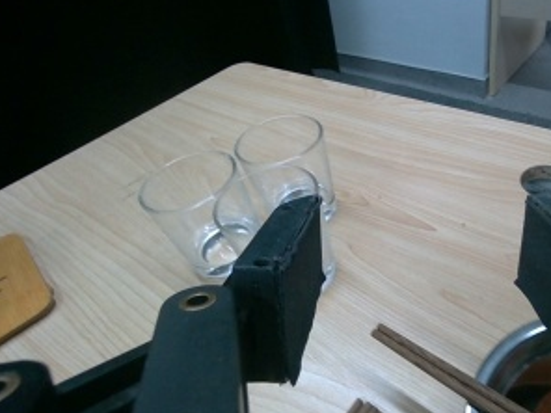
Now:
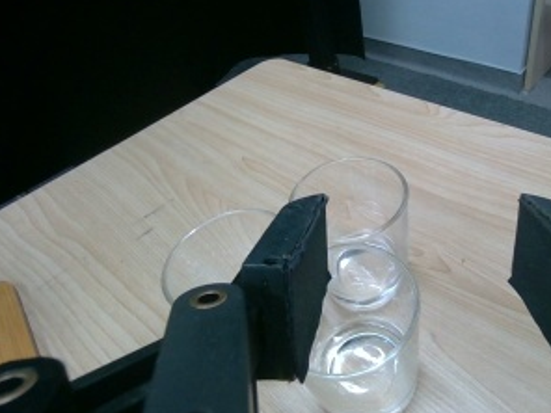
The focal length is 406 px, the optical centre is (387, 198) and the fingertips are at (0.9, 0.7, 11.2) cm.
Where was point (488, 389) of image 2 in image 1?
[386, 276]
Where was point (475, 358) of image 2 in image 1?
[379, 257]
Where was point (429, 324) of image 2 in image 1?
[346, 238]
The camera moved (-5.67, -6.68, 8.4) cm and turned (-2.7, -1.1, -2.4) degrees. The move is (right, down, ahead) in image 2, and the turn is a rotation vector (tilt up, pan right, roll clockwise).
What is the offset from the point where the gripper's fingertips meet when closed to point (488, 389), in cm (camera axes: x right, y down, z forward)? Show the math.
In image 1: (386, 276)
Lens distortion: small
Corrected for the turn = (386, 276) rotated by (2.7, 1.1, 2.4) degrees = (391, 256)
Disparity in y = 256 - 389 = -133 px
Pixels from centre = 256 - 198 = 58 px
Depth = (focal length · move down - pixels from centre · move ahead) / disparity = (406 · (-6.68) - 58 · 8.4) / (-133) = (-2712.08 - 487.2) / (-133) = -3199.28 / (-133) = 24.1 cm
Right of the camera = (x - centre x) · depth / focal length = (488 - 387) · 24.1 / 406 = 6.0 cm
Down from the camera = (y - centre y) · depth / focal length = (389 - 198) · 24.1 / 406 = 11.3 cm
Offset = (right, down, depth) - fingertips = (6.0, 11.3, 24.1) - (0.9, 0.7, 11.2) = (5.1, 10.6, 12.9) cm
Would the fingertips close on that exact spot? no
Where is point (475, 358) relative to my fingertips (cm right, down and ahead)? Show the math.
In image 1: (379, 257)
Lens distortion: small
Corrected for the turn = (379, 257) rotated by (2.7, 1.1, 2.4) degrees = (385, 237)
Disparity in y = 237 - 358 = -121 px
Pixels from centre = 237 - 198 = 39 px
Depth = (focal length · move down - pixels from centre · move ahead) / disparity = (406 · (-6.68) - 39 · 8.4) / (-121) = (-2712.08 - 327.6) / (-121) = -3039.68 / (-121) = 25.1 cm
Right of the camera = (x - centre x) · depth / focal length = (475 - 387) · 25.1 / 406 = 5.4 cm
Down from the camera = (y - centre y) · depth / focal length = (358 - 198) · 25.1 / 406 = 9.9 cm
Offset = (right, down, depth) - fingertips = (5.4, 9.9, 25.1) - (0.9, 0.7, 11.2) = (4.5, 9.2, 13.9) cm
Would the fingertips close on that exact spot? no
